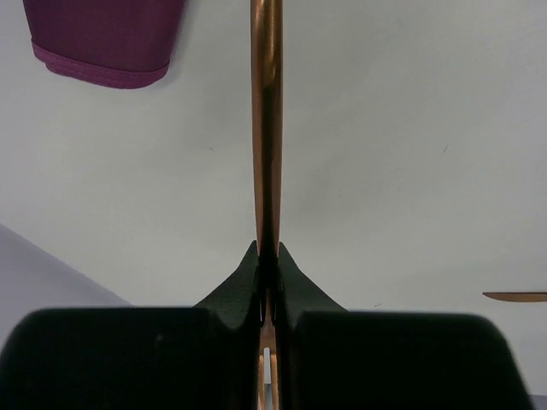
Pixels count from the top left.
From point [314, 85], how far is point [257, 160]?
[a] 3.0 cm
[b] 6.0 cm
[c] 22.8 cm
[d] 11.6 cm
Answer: d
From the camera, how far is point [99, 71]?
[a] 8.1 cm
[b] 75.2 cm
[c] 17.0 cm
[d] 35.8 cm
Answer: c
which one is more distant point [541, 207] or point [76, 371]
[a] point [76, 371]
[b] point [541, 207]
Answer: b
